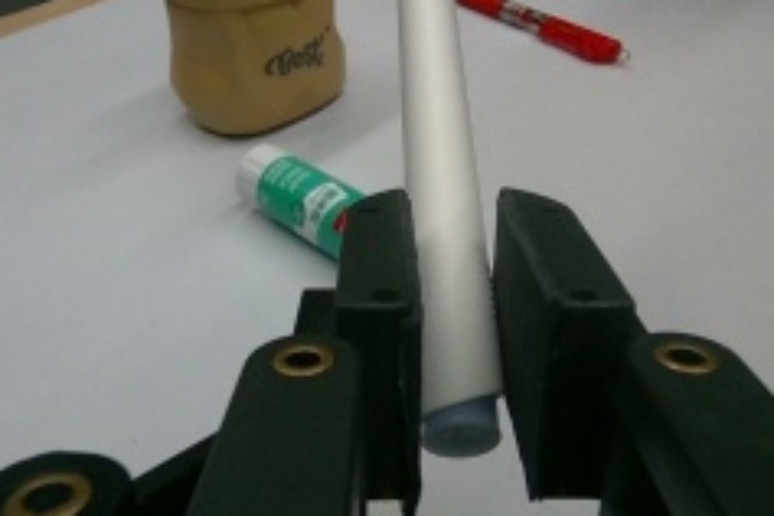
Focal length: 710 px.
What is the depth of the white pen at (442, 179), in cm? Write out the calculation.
Actual size ≈ 1.3 cm
Edges: (408, 182), (479, 177)
Apparent size = √((479 − 408)² + (182 − 177)²) = 71 px
Distance = focal length × actual size / apparent size = 710 × 1.3 / 71 = 13.0 cm
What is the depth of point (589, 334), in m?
0.08
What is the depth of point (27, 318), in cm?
24.7
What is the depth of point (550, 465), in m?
0.09
